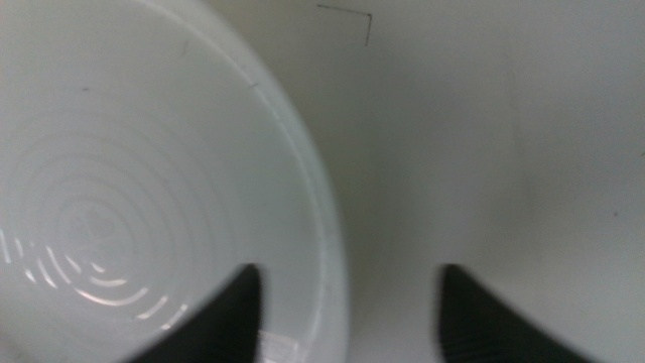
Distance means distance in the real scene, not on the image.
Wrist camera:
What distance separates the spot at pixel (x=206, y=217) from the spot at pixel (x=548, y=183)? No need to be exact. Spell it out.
One hundred two millimetres
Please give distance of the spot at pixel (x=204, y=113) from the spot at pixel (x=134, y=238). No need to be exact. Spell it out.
Fifty-seven millimetres
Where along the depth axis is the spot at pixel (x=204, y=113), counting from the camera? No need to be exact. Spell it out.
One hundred thirty-seven millimetres
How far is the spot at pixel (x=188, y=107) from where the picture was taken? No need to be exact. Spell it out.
One hundred thirty-eight millimetres
